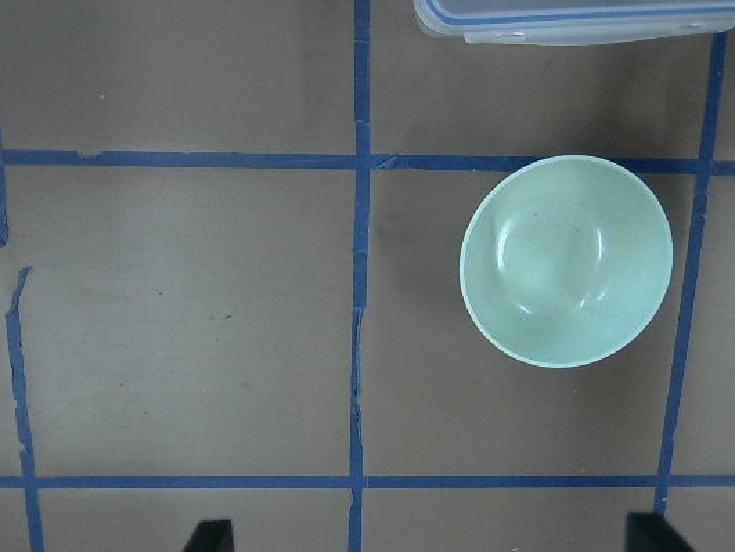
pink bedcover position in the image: not in this picture
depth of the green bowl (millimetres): 450
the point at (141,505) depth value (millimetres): 489
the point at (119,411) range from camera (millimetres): 473
